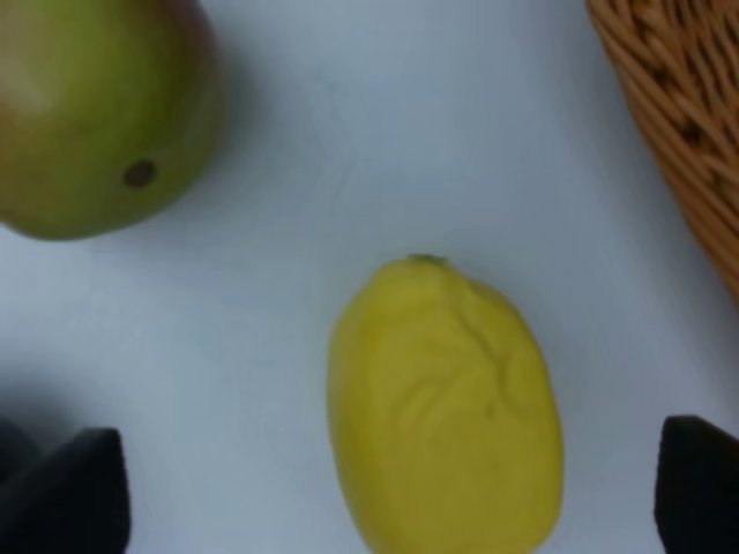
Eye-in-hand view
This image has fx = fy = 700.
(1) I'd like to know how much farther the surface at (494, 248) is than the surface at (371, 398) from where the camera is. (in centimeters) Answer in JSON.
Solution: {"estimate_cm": 5.4}
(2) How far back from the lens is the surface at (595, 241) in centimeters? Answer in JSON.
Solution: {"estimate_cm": 24.1}
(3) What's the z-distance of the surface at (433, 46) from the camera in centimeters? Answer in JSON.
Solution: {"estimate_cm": 21.8}
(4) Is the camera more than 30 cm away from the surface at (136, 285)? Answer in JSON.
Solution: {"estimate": false}
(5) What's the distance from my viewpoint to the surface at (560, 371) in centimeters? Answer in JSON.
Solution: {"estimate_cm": 25.1}
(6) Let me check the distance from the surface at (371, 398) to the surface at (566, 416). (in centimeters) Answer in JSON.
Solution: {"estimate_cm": 10.4}
